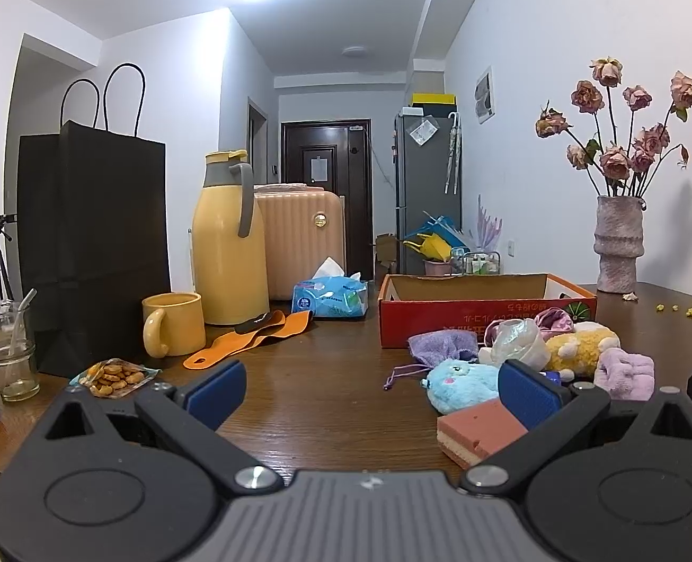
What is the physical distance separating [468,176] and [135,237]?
2.995 metres

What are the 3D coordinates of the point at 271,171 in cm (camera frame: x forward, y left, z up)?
(473.8, 94.3, 135.1)

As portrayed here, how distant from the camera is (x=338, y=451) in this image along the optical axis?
1.038 ft

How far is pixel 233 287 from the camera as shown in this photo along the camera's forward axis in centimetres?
68.6

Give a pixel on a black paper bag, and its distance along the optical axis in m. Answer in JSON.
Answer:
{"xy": [92, 246], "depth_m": 0.437}

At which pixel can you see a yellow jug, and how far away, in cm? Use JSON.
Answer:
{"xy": [227, 246], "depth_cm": 67.1}

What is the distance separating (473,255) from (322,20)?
2.577 meters

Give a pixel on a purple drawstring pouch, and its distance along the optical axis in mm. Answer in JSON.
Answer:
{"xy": [442, 346], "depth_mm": 461}

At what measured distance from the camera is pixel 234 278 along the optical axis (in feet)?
2.243

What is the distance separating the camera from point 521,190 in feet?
6.548

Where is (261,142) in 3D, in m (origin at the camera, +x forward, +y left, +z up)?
(4.323, 0.995, 1.592)

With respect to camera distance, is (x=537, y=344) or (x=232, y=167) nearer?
(x=537, y=344)

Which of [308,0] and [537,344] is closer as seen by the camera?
[537,344]

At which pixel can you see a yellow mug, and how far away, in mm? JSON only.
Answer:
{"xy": [174, 325], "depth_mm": 530}

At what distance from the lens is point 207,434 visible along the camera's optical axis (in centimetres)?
7.4

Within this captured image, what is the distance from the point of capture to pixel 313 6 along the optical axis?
9.235ft

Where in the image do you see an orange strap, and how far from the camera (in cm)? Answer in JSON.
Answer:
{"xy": [248, 338], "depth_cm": 59.8}

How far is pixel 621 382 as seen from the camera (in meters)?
0.288

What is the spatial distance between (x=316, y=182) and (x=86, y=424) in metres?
5.226

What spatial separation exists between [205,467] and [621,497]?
72 mm

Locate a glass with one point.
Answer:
[7,351]

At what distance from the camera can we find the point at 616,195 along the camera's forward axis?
0.784 m

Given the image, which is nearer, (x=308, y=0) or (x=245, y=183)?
(x=245, y=183)
